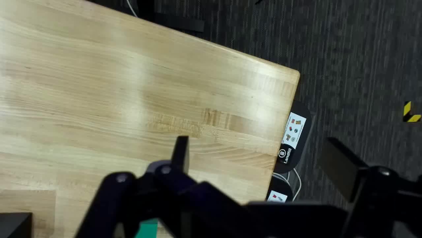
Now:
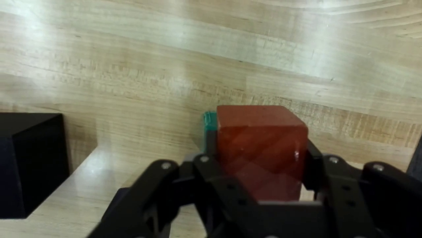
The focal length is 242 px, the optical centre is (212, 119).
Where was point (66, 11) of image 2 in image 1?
[44, 152]
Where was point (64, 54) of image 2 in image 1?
[39, 176]
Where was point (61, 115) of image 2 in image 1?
[31, 213]
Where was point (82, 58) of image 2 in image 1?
[51, 178]
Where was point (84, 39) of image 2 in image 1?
[54, 167]
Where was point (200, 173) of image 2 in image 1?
on the gripper
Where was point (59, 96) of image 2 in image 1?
[31, 201]
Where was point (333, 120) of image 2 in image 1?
hidden
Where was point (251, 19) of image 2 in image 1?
[159, 157]
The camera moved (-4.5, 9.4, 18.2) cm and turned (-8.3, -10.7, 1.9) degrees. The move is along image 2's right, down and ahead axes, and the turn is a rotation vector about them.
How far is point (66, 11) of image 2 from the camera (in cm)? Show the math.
Same point in image 1: (44, 152)
Lens distortion: small
With the camera's turn undone = (44, 152) rotated by (8.3, 10.7, -1.9) degrees = (106, 119)
Shift in y = 119 - 11 = 108 px
Pixels from centre = 119 - 119 = 0 px
Depth = (focal length * move down - pixels from centre * move ahead) / shift = (242 * 9.4 - 0 * 18.2) / 108 = (2274.8 - 0) / 108 = 2274.8 / 108 = 21.1 cm
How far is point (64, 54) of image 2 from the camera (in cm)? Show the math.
Same point in image 1: (39, 176)
Lens distortion: small
With the camera's turn undone = (39, 176) rotated by (8.3, 10.7, -1.9) degrees = (104, 140)
Shift in y = 140 - 54 = 86 px
Pixels from centre = 140 - 119 = 21 px
Depth = (focal length * move down - pixels from centre * move ahead) / shift = (242 * 9.4 - 21 * 18.2) / 86 = (2274.8 - 382.2) / 86 = 1892.6 / 86 = 22.0 cm
